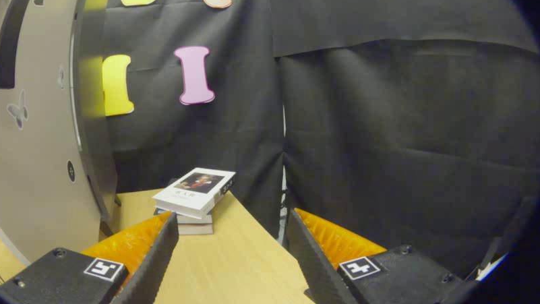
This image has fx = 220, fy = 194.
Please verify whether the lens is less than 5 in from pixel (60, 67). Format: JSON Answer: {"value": false}
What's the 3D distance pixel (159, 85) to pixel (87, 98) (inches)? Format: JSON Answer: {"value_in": 19.4}
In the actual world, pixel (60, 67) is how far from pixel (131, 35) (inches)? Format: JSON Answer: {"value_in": 26.3}
